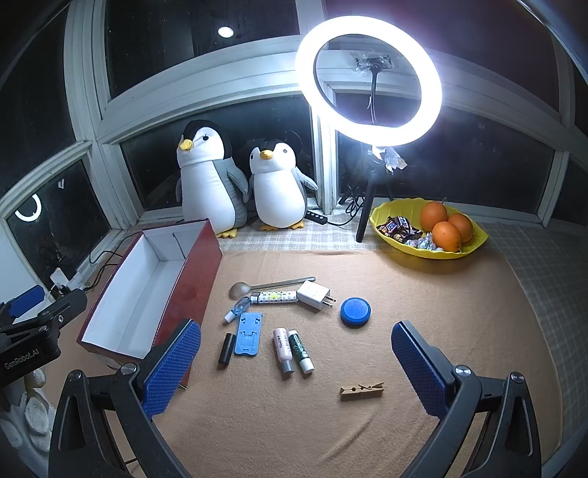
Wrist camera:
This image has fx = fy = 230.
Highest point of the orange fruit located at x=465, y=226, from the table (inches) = 3
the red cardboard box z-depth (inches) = 19
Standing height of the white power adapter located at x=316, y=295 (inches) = 1
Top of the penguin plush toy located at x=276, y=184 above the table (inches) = 8
